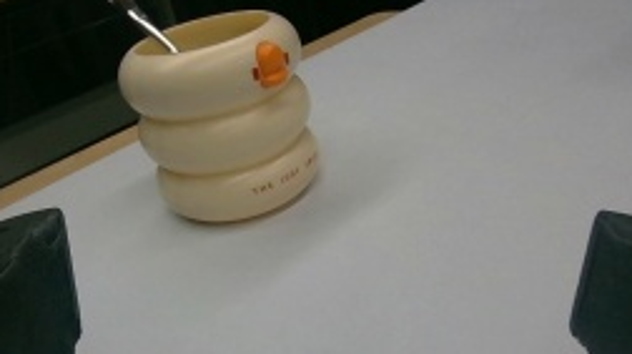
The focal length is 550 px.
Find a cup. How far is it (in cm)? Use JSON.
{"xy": [216, 96], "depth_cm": 27.0}
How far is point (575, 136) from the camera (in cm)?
32.3
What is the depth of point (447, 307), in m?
0.23
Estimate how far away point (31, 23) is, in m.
1.65
